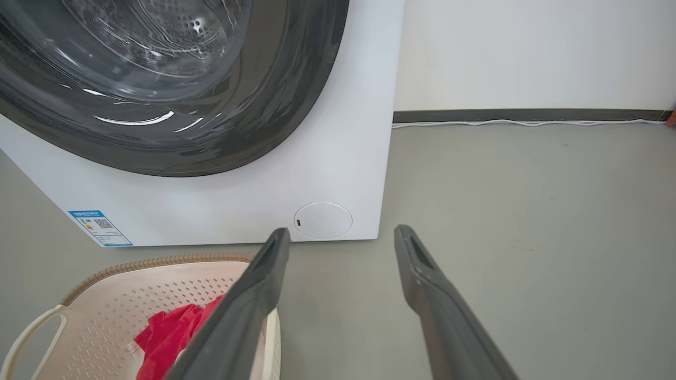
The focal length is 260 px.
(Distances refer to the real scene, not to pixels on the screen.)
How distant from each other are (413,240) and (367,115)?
12.23 inches

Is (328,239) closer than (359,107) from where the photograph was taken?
No

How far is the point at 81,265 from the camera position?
1.878 feet

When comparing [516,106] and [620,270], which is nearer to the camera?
[620,270]

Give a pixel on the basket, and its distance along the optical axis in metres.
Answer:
(105,305), 0.388 metres

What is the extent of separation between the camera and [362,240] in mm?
592

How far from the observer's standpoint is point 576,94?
3.042 ft

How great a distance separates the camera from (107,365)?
0.375 m

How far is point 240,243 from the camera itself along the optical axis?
582mm

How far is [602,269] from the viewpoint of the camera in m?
0.505

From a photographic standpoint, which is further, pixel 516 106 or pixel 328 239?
pixel 516 106

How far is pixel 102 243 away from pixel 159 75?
17.83 inches

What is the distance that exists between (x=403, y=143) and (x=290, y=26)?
2.165ft

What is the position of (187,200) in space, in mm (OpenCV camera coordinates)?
(-274, -18, 471)

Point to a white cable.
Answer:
(527, 123)

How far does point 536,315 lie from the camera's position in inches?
17.68

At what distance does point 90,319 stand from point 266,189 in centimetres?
32.2

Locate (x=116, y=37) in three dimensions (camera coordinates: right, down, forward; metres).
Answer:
(-0.291, -0.226, 0.325)

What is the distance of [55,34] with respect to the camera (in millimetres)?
304
